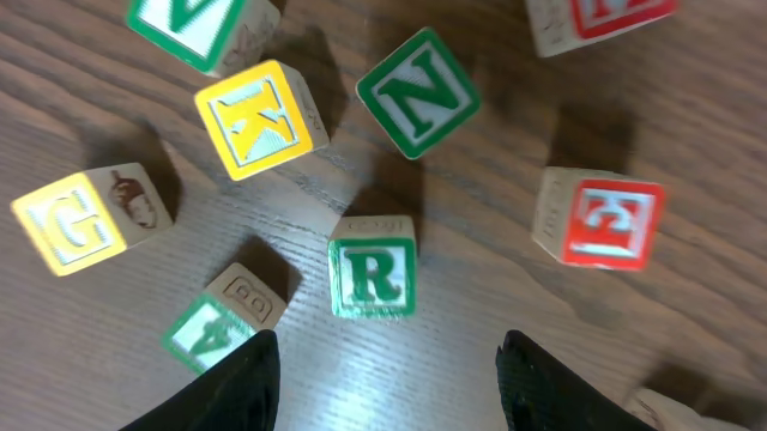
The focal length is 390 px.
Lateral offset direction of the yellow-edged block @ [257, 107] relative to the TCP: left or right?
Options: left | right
left

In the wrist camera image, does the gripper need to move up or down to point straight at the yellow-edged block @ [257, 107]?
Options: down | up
up

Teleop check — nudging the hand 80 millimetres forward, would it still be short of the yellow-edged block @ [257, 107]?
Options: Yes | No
No

